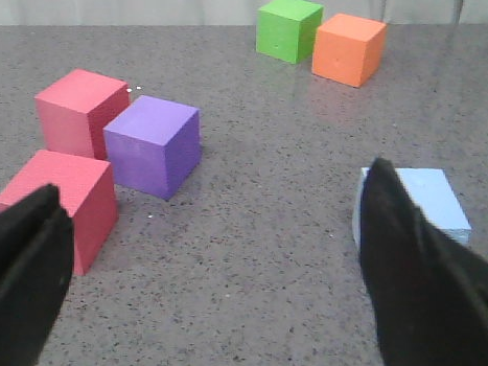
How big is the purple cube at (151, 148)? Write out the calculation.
Real span ≈ 8.2 cm
Edges: (140, 190), (164, 100)
Span in pixels = √((164 − 140)² + (190 − 100)²) = 93 px
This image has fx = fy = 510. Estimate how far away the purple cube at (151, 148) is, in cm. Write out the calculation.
Depth = focal length × real span / span in pixels = 510 × 8.2 / 93 = 45.0 cm
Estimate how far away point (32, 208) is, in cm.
9.3
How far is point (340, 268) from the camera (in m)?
0.384
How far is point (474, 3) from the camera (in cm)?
73.0
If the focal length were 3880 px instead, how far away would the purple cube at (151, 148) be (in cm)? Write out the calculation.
Depth = focal length × real span / span in pixels = 3880 × 8.2 / 93 = 342.1 cm
